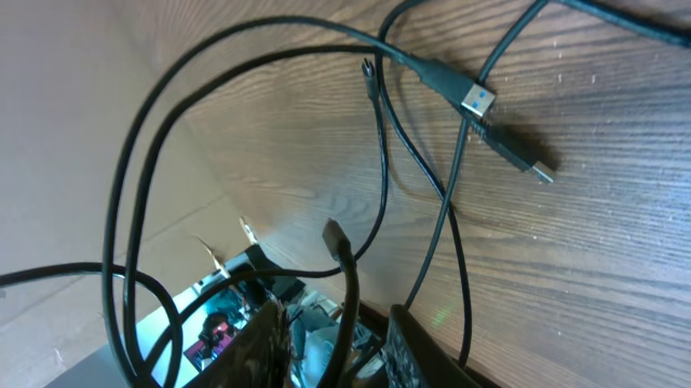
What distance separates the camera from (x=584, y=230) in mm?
183

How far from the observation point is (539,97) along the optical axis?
0.164 metres

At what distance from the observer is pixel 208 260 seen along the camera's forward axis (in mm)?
882

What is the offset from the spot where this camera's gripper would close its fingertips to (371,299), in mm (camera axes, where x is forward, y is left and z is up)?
(378, -40, -110)

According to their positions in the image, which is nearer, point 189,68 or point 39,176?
point 189,68

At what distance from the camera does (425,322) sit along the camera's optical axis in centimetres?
38.7

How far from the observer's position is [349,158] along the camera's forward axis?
0.324 m

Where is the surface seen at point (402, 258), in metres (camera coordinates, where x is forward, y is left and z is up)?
(0.349, -0.059, -0.066)

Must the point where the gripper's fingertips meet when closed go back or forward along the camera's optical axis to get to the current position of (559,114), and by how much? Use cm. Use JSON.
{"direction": "forward", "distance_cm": 6.7}

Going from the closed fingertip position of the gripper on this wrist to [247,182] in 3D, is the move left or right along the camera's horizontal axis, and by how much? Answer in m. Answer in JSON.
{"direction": "left", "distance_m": 0.171}

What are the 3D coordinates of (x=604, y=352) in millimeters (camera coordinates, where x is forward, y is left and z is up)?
(217, -164, -101)

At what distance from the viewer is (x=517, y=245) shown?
0.224m

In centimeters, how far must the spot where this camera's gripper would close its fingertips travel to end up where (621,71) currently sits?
14.2

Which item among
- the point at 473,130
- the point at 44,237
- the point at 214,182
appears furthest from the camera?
the point at 214,182

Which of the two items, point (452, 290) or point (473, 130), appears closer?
point (473, 130)

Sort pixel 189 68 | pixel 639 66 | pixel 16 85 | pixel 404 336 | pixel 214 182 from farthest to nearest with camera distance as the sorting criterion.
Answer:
1. pixel 214 182
2. pixel 16 85
3. pixel 189 68
4. pixel 639 66
5. pixel 404 336

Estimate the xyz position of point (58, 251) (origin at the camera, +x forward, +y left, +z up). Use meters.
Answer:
(0.690, 0.565, -0.119)

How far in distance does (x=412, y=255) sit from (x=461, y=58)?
0.642 ft

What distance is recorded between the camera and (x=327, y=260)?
0.523 meters

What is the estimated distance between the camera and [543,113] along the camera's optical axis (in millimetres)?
167

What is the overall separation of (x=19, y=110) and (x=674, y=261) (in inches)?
35.05

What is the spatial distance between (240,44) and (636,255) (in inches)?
14.53

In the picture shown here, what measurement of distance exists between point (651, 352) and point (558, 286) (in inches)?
2.09

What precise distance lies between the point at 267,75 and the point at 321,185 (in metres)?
0.131

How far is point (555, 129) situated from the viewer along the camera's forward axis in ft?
0.546

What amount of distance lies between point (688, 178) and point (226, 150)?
1.974 ft

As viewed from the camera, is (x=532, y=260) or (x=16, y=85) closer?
(x=532, y=260)
